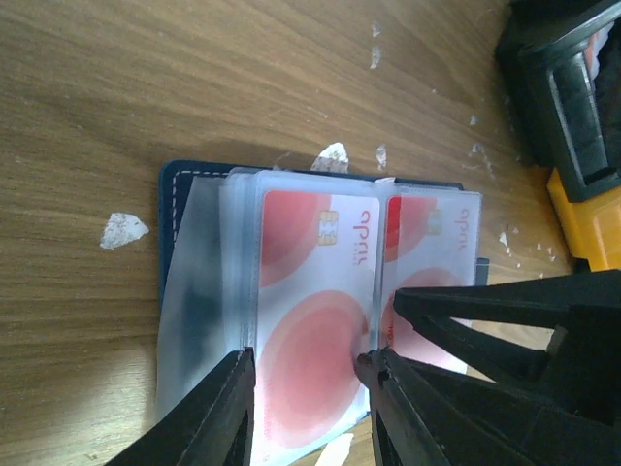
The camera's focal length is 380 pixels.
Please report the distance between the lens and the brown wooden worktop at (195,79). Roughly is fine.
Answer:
~11cm
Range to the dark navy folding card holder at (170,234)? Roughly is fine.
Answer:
~10cm
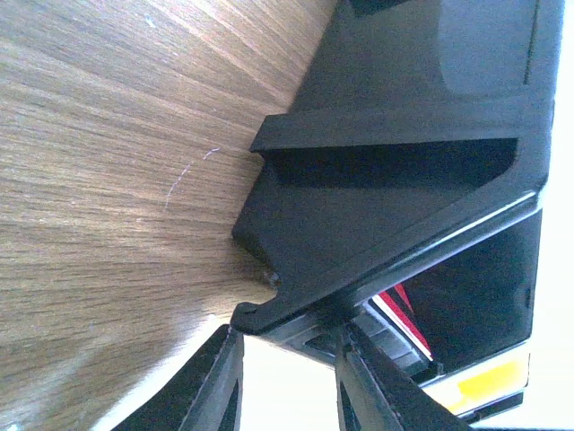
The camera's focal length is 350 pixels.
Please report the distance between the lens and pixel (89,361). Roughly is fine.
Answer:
~8cm
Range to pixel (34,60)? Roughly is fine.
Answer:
~6cm
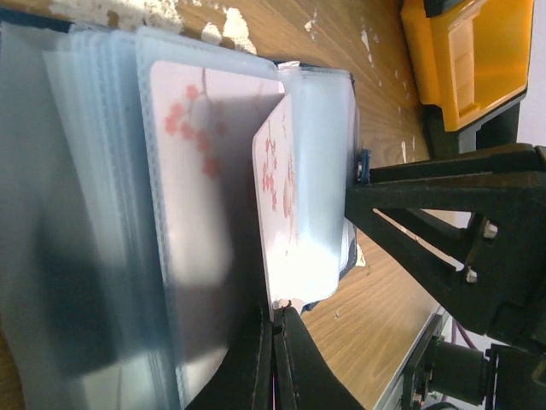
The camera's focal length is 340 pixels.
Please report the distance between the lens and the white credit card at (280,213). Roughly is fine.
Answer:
~9cm
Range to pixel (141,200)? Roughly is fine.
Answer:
~7cm
